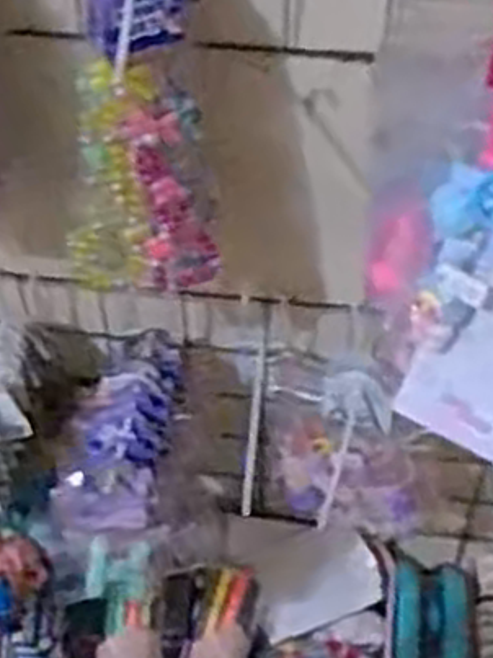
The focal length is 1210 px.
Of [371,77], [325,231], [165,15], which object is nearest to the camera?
[165,15]

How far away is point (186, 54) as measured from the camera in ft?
2.186

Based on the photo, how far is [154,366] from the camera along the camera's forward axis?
30.79 inches

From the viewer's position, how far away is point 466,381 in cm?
56.5

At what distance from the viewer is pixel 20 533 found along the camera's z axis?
0.809 m

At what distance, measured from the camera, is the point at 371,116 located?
0.681m

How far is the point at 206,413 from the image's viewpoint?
0.884 m

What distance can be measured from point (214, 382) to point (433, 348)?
12.64 inches

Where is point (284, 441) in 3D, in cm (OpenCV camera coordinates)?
(2.6, 7.8, 84.1)

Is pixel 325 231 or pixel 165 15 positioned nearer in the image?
pixel 165 15

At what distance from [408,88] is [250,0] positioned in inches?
3.92

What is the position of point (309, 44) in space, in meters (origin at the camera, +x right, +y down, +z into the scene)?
(0.034, -0.154, 0.654)

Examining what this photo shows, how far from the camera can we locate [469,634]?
927 mm

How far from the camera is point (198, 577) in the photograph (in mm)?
917

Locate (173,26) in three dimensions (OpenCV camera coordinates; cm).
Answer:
(-3.6, -14.8, 59.0)

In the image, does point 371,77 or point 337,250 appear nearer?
point 371,77

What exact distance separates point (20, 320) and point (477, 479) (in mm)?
366

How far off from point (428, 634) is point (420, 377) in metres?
0.454

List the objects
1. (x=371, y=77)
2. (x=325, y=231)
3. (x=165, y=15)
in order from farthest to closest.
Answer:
(x=325, y=231), (x=371, y=77), (x=165, y=15)

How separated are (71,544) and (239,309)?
19.4cm

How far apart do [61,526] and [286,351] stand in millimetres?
206

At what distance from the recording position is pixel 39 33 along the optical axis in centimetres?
65.5
